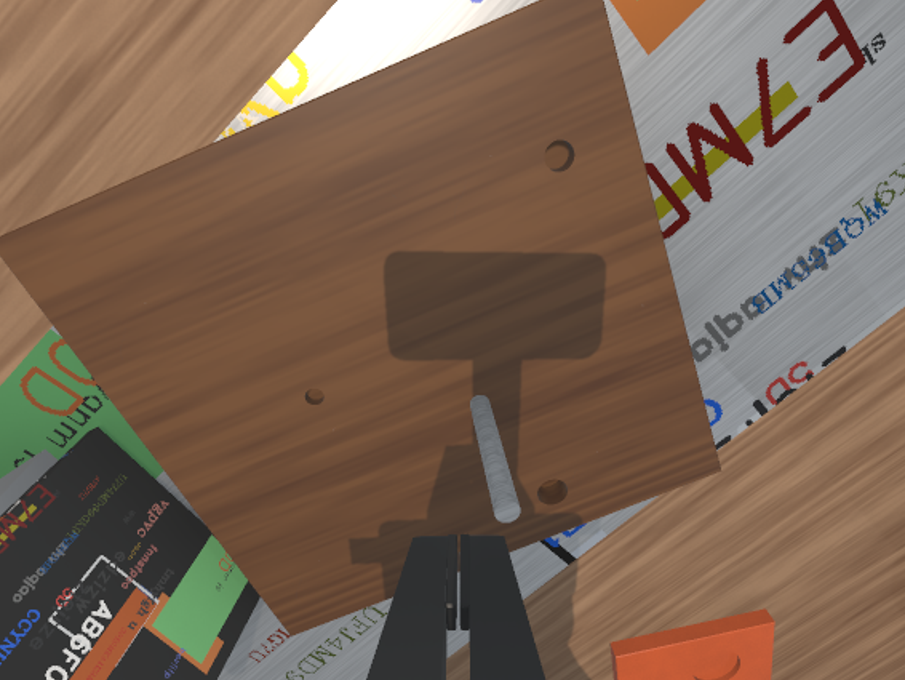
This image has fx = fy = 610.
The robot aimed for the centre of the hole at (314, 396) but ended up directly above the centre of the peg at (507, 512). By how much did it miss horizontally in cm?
5.6cm
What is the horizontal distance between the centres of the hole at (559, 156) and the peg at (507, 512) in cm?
8.5cm
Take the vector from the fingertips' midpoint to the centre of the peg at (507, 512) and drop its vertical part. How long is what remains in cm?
2.3cm
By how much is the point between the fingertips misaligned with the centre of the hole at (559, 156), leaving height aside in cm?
7.5cm
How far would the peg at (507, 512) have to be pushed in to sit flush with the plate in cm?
5.8cm
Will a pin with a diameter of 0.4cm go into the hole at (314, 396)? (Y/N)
Y
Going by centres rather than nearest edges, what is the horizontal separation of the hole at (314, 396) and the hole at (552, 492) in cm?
9.5cm
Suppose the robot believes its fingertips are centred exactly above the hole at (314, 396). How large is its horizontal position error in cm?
4.2cm
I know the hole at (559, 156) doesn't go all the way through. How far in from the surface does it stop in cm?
0.7cm
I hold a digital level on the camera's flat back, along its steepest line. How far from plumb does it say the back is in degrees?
67 deg
